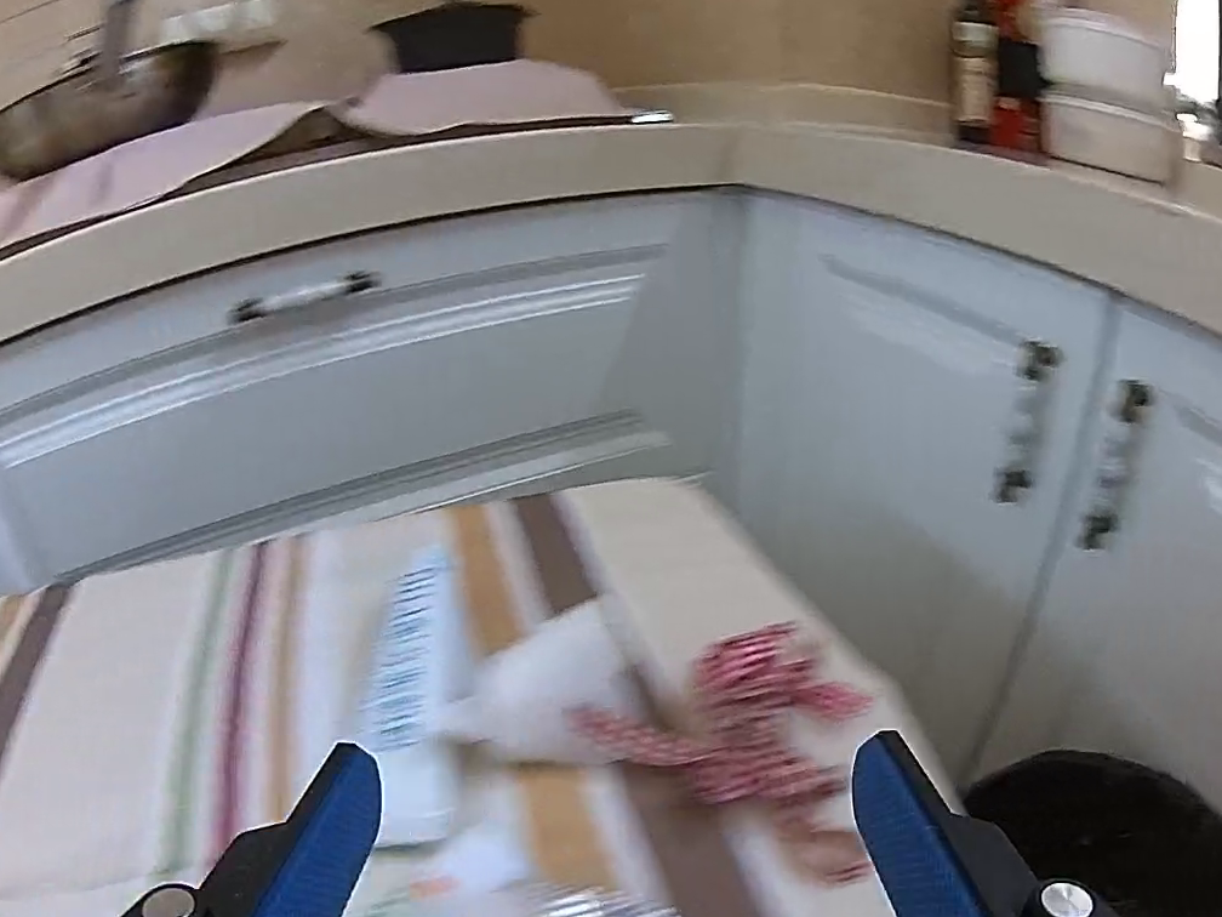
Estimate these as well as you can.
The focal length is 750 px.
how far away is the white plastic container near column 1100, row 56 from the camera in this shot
549 millimeters from the camera.
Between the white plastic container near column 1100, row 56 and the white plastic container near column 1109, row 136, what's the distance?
~98 millimeters
